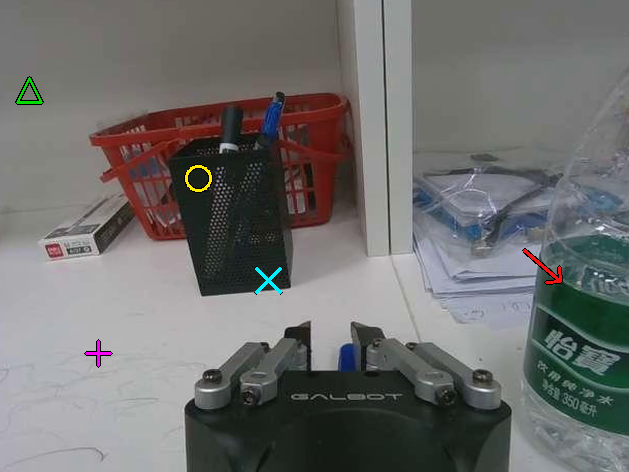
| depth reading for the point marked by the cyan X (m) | 0.312 |
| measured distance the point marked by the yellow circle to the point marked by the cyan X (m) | 0.093 |
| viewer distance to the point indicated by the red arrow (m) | 0.144 |
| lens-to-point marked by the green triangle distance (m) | 0.515 |
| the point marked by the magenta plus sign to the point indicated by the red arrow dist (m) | 0.269 |
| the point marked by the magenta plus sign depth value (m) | 0.266 |
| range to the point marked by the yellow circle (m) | 0.278 |
